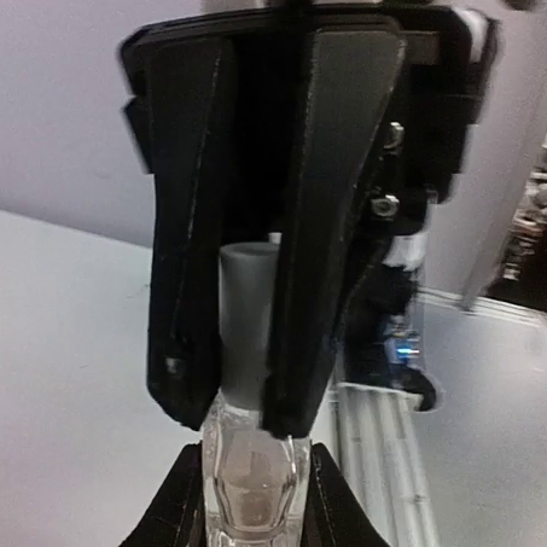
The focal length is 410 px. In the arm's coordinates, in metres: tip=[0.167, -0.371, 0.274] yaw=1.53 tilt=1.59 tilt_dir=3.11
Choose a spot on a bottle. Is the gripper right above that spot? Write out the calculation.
Bottle: pixel (256, 471)
Spot straight below the gripper: (259, 457)
Gap right in the picture ~ -0.003 m
Gap up in the picture ~ -0.014 m
Picture right, in the arm's axes = (cos(yaw), sin(yaw)) = (cos(1.53), sin(1.53)) = (0.041, 0.999)
Picture up, in the arm's axes = (-sin(yaw), cos(yaw)) = (-0.999, 0.041)
Move = gap right * picture right + gap up * picture up = -0.003 * (0.041, 0.999) + (-0.014) * (-0.999, 0.041) = (0.014, -0.004) m
New position = tip + move = (0.167, -0.371) + (0.014, -0.004) = (0.181, -0.375) m
Distance to move = sqrt(0.014**2 + (-0.004)**2) = 0.015 m
Lined up (within 0.02 m)? 0.015 < 0.02, so yes
